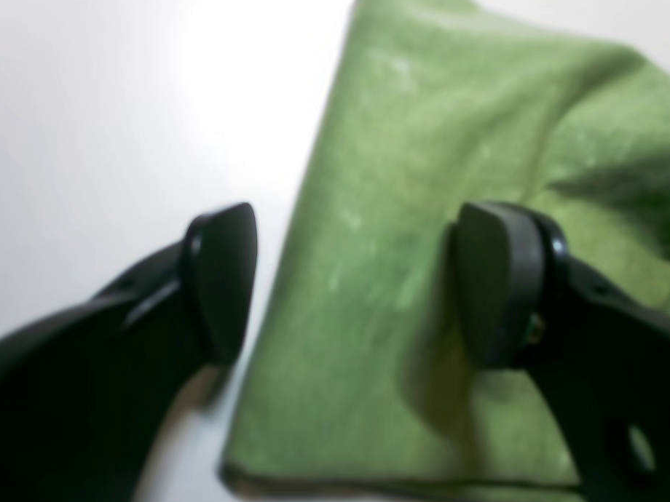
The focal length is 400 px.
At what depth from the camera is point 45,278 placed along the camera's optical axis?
0.109 meters

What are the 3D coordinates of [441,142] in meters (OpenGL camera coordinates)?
(0.031, 0.032, -0.114)

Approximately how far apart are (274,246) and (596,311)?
89mm

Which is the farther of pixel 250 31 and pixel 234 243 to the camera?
pixel 250 31

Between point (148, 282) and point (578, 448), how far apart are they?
0.289 feet

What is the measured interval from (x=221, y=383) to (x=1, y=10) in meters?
0.121

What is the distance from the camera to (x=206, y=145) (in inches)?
4.86

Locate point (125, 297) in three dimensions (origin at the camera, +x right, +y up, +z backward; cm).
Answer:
(-3.6, -0.8, -7.1)

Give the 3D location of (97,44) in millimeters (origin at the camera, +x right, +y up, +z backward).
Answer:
(-69, 60, -120)

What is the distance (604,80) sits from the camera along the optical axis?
12.6cm

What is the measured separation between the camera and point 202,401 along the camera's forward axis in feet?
0.384

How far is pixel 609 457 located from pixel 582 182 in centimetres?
9.2

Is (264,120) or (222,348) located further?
(264,120)

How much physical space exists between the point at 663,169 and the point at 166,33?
164 millimetres

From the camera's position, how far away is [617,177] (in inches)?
4.92

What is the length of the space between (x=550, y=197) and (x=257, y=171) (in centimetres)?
9.7

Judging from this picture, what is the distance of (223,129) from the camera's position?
12.6 centimetres

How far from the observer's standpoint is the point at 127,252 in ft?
0.378

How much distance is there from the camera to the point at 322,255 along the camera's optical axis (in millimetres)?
104

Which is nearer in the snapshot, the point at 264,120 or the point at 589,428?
the point at 589,428

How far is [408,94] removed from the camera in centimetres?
11.4
